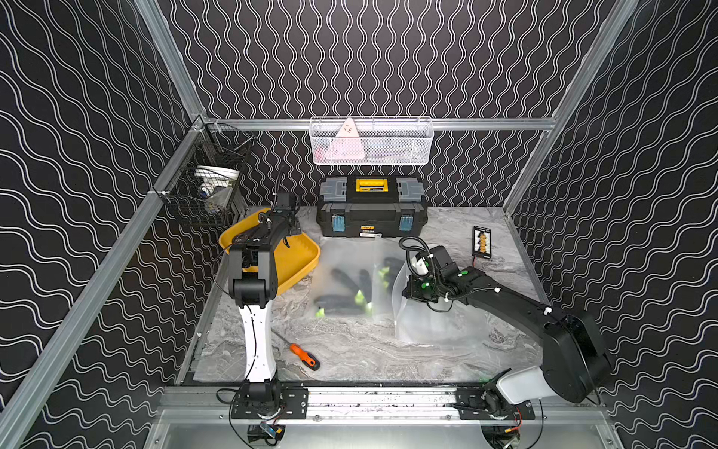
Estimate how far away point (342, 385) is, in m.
0.80
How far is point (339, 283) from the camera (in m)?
0.97
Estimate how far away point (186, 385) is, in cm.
81.9
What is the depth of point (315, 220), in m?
1.05
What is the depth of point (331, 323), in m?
0.91
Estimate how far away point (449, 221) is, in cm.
118.9
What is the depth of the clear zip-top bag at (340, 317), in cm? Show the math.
Edge pixels: (309, 315), (371, 319)
True span ≈ 20.3 cm
Span in the image = √((371 - 309)² + (319 - 315)²) = 62 px
Focal length ≈ 280 px
Depth = focal length × true span / span in the image = 280 × 20.3 / 62 = 91.7 cm
